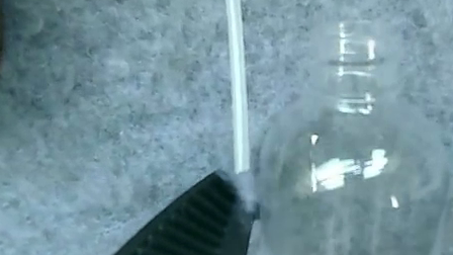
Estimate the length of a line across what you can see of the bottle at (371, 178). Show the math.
Actual size ~ 4.9 cm
Edge pixels: (258, 178), (445, 178)
Apparent size = 445 - 258 = 187 px
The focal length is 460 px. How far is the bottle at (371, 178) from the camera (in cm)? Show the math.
Depth = focal length * actual size / apparent size = 460 * 4.9 / 187 = 12.1 cm
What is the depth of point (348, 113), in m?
0.11
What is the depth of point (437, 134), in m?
0.12
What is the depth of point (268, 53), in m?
0.12
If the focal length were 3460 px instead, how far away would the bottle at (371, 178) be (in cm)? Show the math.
Depth = focal length * actual size / apparent size = 3460 * 4.9 / 187 = 90.7 cm
